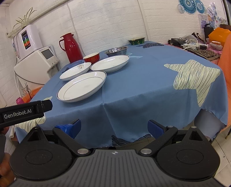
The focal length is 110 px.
By what amount is the white appliance at (x=47, y=55) deeper than the spot at pixel (x=142, y=118)? No need to be exact. Say it as you would aloud.

twenty-two inches

By what amount is the spot at pixel (x=123, y=120) deeper than the spot at pixel (x=179, y=173)? No need to be exact. Say it as you would aloud.

ten inches

By what amount is the spot at pixel (x=150, y=48) deeper than the spot at pixel (x=173, y=108)? No need to be exact. Say it as you would aloud.

fourteen inches

Judging from the image, how far is the spot at pixel (x=77, y=59) from the white appliance at (x=47, y=55)? No need to be exact. Say it as you would aloud.

twelve inches

What distance is the spot at pixel (x=77, y=59) from the camera at? No need to be exact. Say it as you would aloud.

thirty-seven inches

